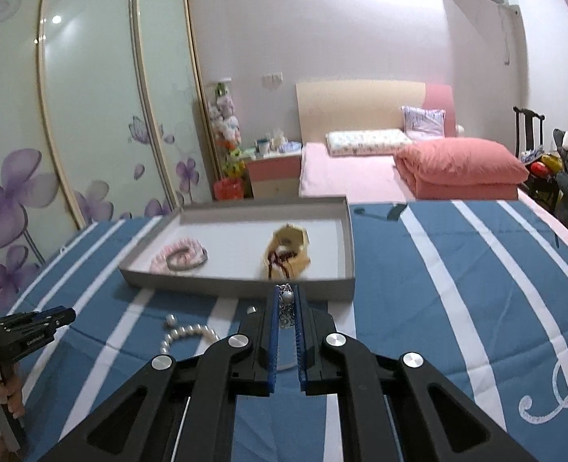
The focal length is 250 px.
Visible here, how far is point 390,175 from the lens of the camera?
134.2 cm

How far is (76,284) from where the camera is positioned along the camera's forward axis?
13.29 inches

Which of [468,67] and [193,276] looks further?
[468,67]

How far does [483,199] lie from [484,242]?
96.8 centimetres

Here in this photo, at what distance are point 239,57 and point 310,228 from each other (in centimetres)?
214.8

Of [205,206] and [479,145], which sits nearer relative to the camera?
[205,206]

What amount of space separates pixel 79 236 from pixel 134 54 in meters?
1.327

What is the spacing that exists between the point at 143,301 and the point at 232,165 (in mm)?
1959

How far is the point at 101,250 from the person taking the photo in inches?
17.07

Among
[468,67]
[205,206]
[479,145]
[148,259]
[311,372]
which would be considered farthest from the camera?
[468,67]

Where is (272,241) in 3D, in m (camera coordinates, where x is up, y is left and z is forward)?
(-0.014, 0.015, 0.332)

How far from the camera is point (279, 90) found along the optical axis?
194.8 cm

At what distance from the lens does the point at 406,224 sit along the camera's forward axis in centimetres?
37.0

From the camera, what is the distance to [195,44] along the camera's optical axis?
1.743 meters

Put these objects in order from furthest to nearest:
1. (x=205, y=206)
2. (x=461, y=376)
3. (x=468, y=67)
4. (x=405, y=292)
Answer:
1. (x=468, y=67)
2. (x=205, y=206)
3. (x=405, y=292)
4. (x=461, y=376)

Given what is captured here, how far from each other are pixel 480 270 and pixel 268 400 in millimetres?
294

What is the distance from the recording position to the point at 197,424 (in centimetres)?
4.3

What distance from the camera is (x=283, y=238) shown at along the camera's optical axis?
34.0cm

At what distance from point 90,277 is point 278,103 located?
2.082 metres

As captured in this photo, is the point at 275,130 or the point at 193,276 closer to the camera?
the point at 193,276

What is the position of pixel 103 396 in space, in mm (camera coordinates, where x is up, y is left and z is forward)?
(-173, 189, 163)

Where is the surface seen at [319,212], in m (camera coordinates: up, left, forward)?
(0.032, -0.060, 0.419)

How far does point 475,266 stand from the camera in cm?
25.7
